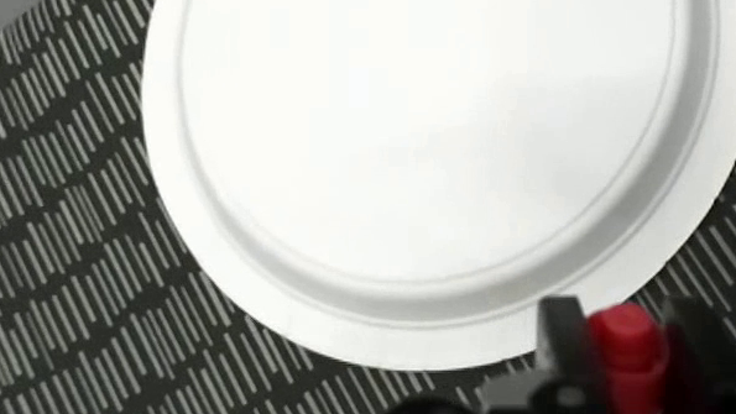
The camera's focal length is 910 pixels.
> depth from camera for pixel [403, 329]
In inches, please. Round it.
14 in
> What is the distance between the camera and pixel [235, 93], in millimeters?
397 mm
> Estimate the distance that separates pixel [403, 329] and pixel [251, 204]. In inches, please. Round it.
3 in
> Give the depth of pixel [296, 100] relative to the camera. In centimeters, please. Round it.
39 cm
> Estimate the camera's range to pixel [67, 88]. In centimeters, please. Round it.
43 cm
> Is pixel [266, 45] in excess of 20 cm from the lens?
yes
